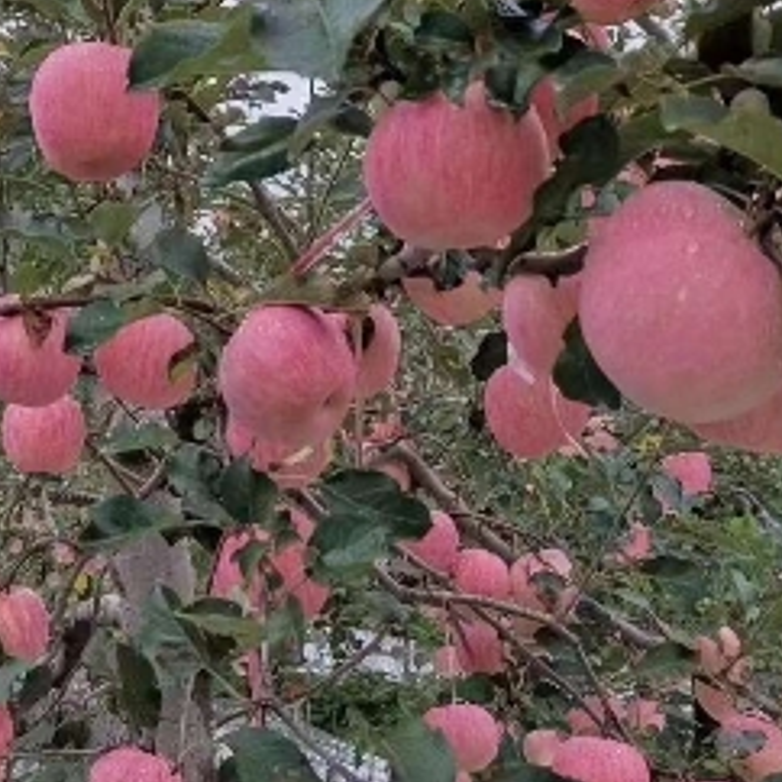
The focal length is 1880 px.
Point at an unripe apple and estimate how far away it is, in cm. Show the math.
Position in the image: (689, 308)
Endpoints: (618, 211), (760, 402)
Size in the image = √((760 - 618)² + (402 - 211)²) = 238 px
Real size ≈ 9.2 cm
Distance = focal length × real size / size in the image = 1880 × 9.2 / 238 = 72.7 cm
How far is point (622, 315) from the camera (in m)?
0.742
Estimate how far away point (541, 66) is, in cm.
71.5
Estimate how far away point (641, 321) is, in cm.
73.4
